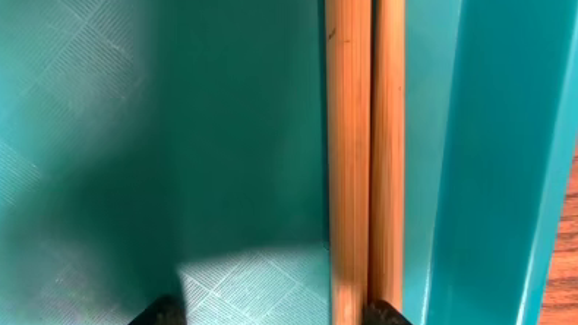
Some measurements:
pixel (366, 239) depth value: 3.7 inches
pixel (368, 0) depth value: 3.1 inches
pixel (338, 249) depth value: 3.7 inches
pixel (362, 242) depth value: 3.6 inches
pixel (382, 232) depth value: 3.7 inches
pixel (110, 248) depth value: 3.6 inches
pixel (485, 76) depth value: 3.3 inches
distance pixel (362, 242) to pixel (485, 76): 1.5 inches
